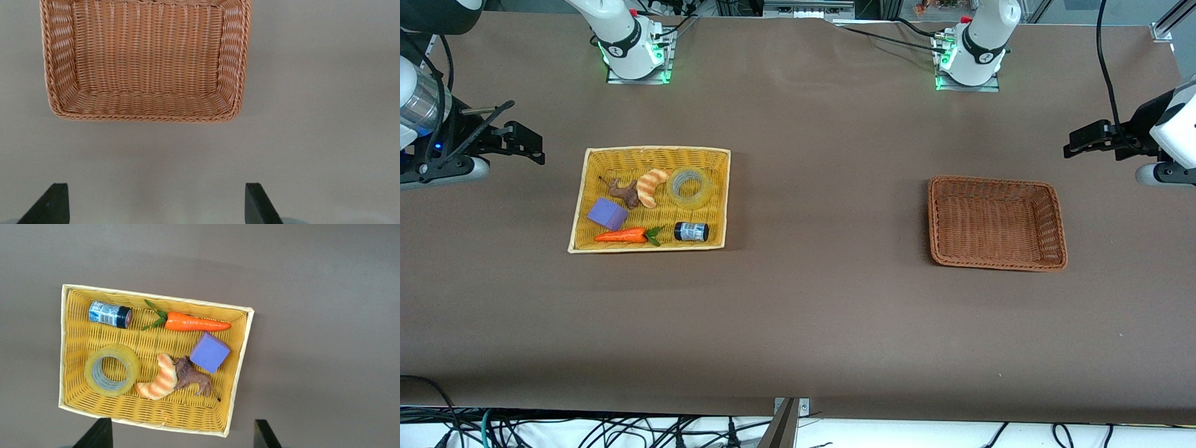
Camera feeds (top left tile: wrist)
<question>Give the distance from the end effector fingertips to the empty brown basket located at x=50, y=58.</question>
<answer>It measures 40.1 cm.</answer>
